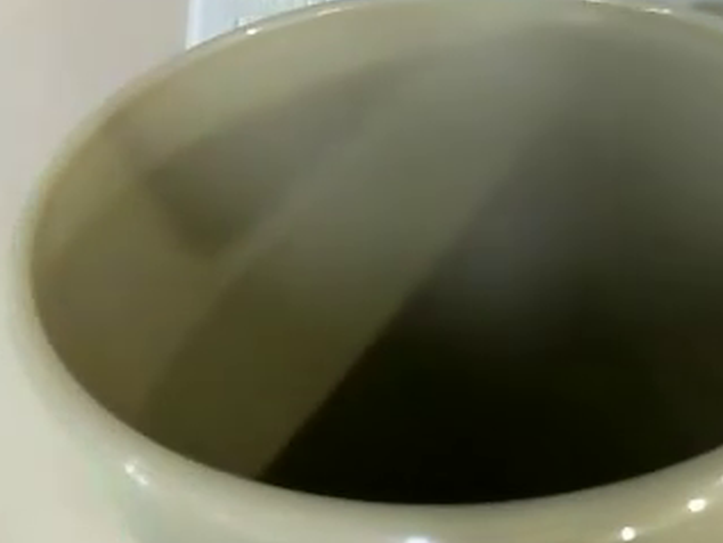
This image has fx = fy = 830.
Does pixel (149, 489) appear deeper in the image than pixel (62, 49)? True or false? false
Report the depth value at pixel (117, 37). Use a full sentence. Pixel (117, 37) lies at roughly 11 inches from the camera.
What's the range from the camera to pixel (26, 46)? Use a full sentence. Judging by eye, pixel (26, 46) is 11 inches from the camera.
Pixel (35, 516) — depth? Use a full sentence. The camera sees pixel (35, 516) at a depth of 12 inches.
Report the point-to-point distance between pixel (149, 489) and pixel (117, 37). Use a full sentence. The distance of pixel (149, 489) from pixel (117, 37) is about 10 inches.
